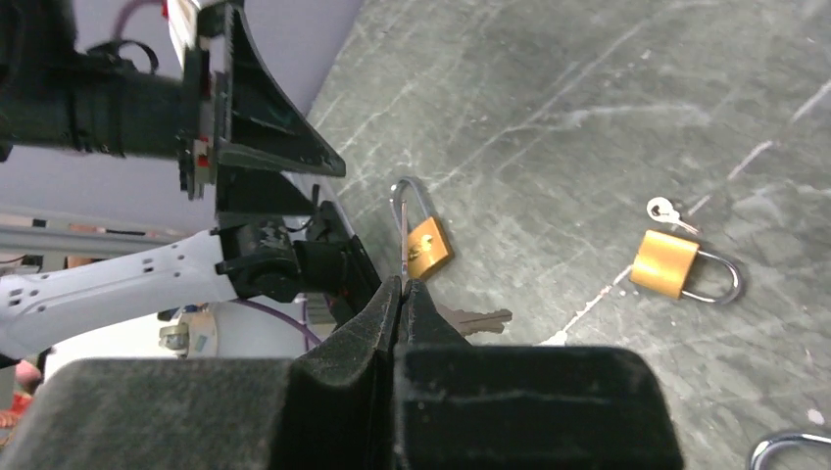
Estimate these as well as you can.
To bring the small silver key at <661, 211> to the middle of the view, should the viewport pan right or left?
right
Which way, left or right, should you tell someone standing behind the camera and facing the same way to turn so the small silver key at <661, 211> is straight ahead?
right
If the camera may only move in a straight line, which of the brass padlock at <667, 254> or the small padlock at <428, 244> is the shorter trip to bump?
the brass padlock
In 'from the camera, the brass padlock at <667, 254> is on the ___ of the small padlock at <428, 244>', which option is correct, right or left?
right
From the camera's view, is it untrue that the brass padlock at <667, 254> is not to the left of the small padlock at <428, 244>?
no
